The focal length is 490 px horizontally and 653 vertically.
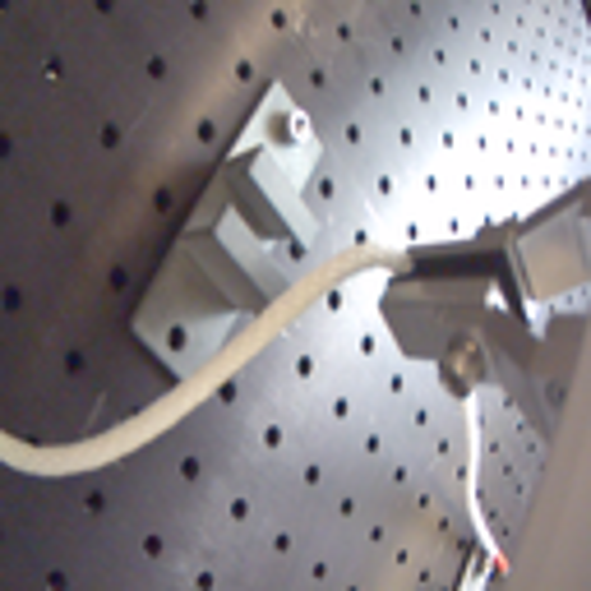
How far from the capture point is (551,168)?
0.322 meters

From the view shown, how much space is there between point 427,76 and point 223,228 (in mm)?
147

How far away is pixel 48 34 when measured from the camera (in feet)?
0.419

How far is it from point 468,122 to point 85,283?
0.688 feet

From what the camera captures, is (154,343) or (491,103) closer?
(154,343)

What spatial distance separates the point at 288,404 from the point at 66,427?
84 millimetres

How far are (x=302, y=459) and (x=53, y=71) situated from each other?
0.464 feet

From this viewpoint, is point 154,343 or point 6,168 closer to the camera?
point 6,168

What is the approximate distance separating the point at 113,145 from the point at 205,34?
44mm

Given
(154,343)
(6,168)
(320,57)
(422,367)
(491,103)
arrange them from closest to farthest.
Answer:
(6,168), (154,343), (320,57), (422,367), (491,103)

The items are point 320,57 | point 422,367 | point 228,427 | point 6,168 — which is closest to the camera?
point 6,168

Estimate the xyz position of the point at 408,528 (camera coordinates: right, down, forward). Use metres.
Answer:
(0.055, 0.087, 0.231)

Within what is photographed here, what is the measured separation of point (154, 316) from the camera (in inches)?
5.85

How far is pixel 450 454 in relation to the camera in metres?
0.250

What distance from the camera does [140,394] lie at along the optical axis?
150 mm

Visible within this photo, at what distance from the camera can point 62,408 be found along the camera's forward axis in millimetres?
135

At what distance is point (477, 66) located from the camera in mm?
264

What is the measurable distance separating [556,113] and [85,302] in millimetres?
343

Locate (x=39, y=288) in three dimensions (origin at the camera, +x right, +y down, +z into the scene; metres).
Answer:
(-0.077, -0.002, 0.130)

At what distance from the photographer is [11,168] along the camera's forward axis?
12.4 centimetres

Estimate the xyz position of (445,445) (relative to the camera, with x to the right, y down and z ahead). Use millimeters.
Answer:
(79, 59, 250)

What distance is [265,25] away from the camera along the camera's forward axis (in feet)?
0.572
